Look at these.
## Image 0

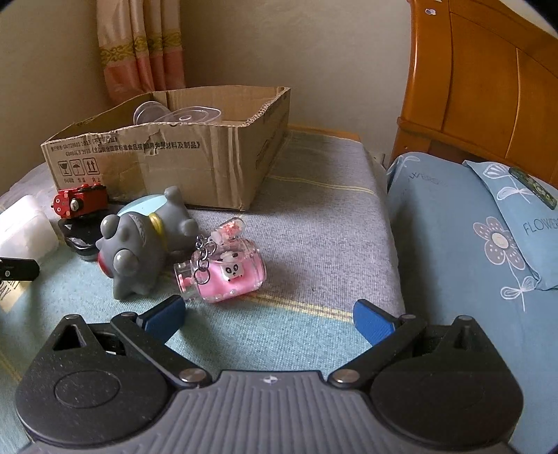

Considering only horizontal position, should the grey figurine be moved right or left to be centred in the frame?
right
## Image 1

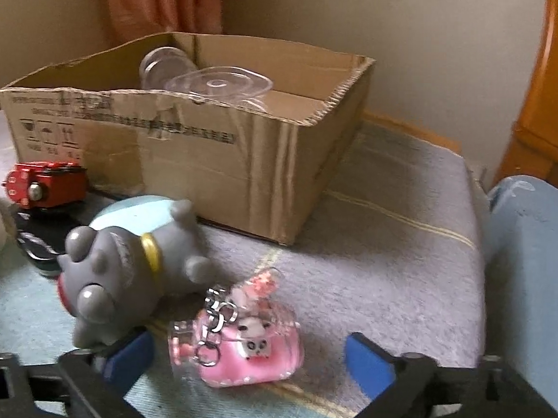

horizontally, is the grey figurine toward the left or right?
left
